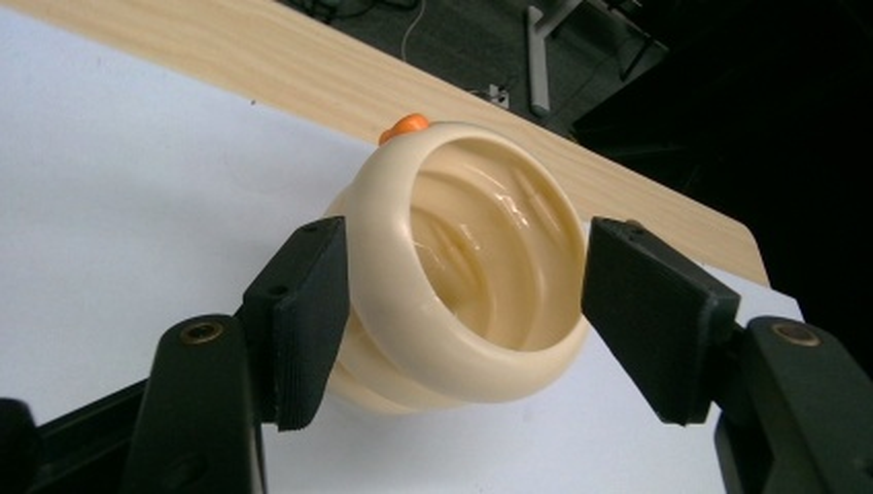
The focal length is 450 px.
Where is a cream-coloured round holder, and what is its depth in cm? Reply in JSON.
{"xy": [449, 332], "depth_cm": 13.1}
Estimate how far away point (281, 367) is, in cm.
6.7
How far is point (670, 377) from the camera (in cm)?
8.1
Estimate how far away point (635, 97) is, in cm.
127.4
